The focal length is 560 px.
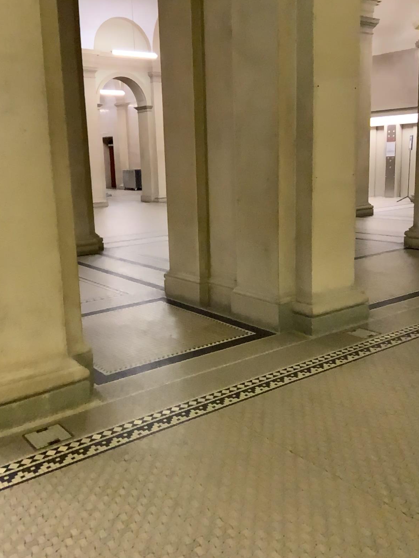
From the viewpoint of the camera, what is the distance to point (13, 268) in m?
3.07

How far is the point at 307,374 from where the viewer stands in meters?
3.71

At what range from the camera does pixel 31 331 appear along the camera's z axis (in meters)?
3.20

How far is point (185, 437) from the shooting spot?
114 inches

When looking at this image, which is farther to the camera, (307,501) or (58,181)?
(58,181)

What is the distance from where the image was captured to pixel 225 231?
4.99 meters

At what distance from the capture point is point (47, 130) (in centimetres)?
305

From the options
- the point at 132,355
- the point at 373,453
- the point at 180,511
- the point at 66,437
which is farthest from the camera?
the point at 132,355

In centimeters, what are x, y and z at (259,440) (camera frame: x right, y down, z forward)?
(25, 81, 286)

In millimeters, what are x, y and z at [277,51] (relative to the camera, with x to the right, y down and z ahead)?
(532, -1763, 4320)

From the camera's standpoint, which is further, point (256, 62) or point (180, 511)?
point (256, 62)

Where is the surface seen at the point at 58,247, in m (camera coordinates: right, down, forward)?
(-0.87, -0.18, 3.22)

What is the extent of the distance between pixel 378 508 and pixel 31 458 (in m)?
1.59

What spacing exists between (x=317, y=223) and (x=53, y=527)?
3.08 metres

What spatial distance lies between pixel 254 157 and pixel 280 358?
5.55 feet

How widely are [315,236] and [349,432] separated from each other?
1.96 meters

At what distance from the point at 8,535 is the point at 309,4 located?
3979 millimetres

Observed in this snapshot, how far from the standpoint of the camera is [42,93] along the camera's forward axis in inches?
118

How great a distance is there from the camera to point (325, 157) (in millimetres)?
4450

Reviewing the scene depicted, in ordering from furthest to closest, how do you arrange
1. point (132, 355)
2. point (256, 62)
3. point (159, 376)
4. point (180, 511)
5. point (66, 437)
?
point (256, 62) → point (132, 355) → point (159, 376) → point (66, 437) → point (180, 511)

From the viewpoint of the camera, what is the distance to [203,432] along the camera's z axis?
2.95m

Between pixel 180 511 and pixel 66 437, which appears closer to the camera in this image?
pixel 180 511

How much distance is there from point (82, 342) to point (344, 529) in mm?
2038
